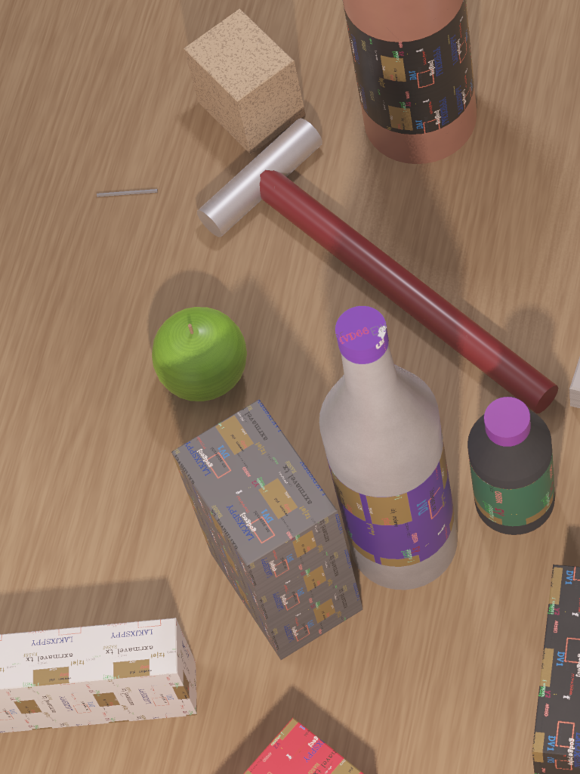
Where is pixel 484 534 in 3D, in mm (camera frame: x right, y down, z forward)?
(136, 103, 1578)

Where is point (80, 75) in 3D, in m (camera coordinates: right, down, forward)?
(-0.169, -0.250, 1.814)

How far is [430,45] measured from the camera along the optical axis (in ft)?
5.271

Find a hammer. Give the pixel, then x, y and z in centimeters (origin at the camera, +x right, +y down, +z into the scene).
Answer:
[367, 260], at (5.7, -9.4, 166.8)

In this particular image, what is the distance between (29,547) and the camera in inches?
63.75

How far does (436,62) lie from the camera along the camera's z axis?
5.334 ft

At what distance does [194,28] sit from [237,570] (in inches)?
21.00

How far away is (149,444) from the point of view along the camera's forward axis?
1646mm

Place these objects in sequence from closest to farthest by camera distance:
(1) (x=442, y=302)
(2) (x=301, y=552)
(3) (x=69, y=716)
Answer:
(2) (x=301, y=552) → (3) (x=69, y=716) → (1) (x=442, y=302)

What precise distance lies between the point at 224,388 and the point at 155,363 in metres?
0.053

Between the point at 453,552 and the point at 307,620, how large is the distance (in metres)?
0.118

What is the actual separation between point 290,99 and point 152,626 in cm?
46.3

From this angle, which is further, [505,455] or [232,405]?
[232,405]

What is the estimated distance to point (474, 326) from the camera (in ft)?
5.353

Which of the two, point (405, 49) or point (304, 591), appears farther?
point (405, 49)

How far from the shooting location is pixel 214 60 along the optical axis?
1714 mm

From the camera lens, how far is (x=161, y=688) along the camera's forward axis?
4.902ft

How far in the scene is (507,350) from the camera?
1.619 metres
